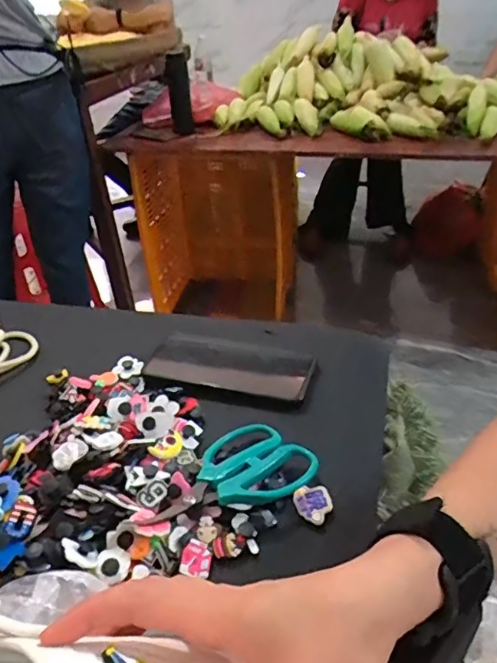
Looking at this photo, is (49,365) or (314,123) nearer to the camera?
(49,365)

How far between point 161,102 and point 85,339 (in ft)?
4.490

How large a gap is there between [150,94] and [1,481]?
2637mm

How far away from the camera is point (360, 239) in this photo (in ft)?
9.145

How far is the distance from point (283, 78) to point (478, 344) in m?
1.146

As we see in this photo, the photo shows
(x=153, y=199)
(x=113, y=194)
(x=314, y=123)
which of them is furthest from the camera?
(x=113, y=194)

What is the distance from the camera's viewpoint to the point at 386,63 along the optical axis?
6.054 feet

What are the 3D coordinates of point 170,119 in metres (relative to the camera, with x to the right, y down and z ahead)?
(-0.252, -0.685, 1.754)

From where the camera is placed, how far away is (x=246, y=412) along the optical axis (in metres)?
0.486

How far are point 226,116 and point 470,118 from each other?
0.770 meters

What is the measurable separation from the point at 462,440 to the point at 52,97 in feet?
4.610

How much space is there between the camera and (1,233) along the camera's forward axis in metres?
1.543

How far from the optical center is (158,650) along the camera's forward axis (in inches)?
9.50

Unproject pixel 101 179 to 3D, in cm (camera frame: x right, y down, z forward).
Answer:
(-47.2, -48.4, 172.7)

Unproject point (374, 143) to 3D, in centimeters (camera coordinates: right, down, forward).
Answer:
(36.3, -54.1, 156.2)

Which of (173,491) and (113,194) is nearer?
(173,491)

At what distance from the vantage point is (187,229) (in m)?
2.064

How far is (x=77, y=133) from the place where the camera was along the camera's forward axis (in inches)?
59.25

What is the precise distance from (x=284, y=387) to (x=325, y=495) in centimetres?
13.4

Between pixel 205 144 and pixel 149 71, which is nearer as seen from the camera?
pixel 205 144

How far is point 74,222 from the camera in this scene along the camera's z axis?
1.566m

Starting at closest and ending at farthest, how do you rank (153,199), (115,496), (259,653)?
(259,653) < (115,496) < (153,199)

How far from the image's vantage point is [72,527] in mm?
364
